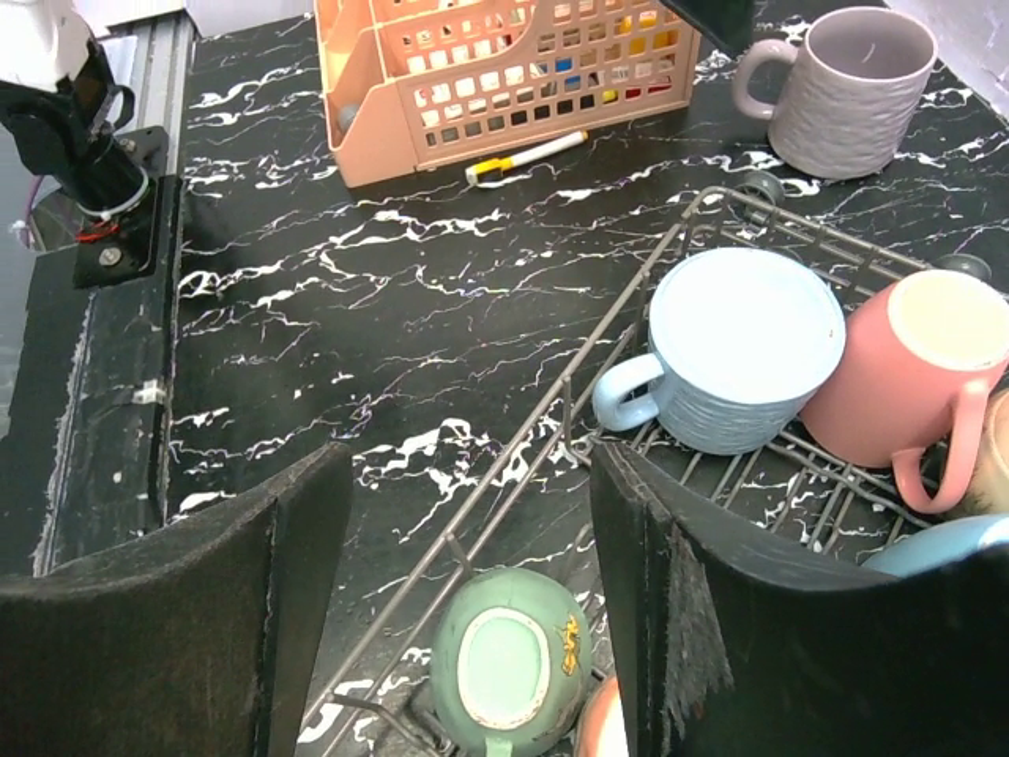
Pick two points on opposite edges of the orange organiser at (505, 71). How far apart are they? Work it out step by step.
Actual span ~ 33.0 cm
Edges: (323, 93), (691, 93)
Span in the image = 691 - 323 = 368 px
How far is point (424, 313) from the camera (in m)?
0.48
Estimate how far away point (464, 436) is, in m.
0.42
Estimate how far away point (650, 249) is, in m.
0.48
